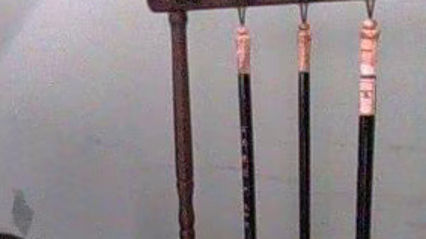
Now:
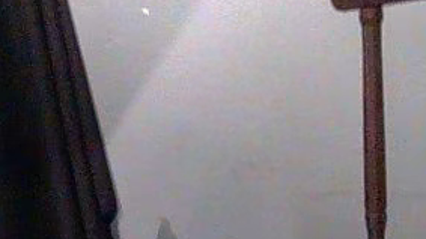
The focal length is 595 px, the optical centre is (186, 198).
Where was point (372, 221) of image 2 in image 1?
[182, 188]
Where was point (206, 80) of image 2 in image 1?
[56, 61]
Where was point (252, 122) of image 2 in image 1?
[97, 102]
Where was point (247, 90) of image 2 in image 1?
[92, 73]
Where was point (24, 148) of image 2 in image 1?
out of view
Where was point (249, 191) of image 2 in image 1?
[96, 165]
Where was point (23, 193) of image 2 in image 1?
out of view
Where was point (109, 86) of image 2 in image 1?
out of view
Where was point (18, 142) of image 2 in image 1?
out of view
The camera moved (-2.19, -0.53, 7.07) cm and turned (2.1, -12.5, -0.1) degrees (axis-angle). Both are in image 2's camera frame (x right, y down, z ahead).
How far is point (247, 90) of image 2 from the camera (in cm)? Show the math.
Match in image 1: (92, 73)
Lens distortion: small
With the camera's turn undone = (92, 73) rotated by (-2.1, 12.5, 0.1) degrees = (223, 97)
Shift in x = 223 - 247 = -24 px
Pixels from centre = 223 - 186 = 37 px
Depth = (focal length × move right - pixels from centre × move ahead) / shift = (595 × (-2.19) - 37 × 7.07) / (-24) = (-1303.05 - 261.59) / (-24) = -1564.64 / (-24) = 65.2 cm
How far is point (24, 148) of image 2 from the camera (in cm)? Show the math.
Match in image 1: out of view, so can't triangulate
Estimated depth ≈ 97.2 cm
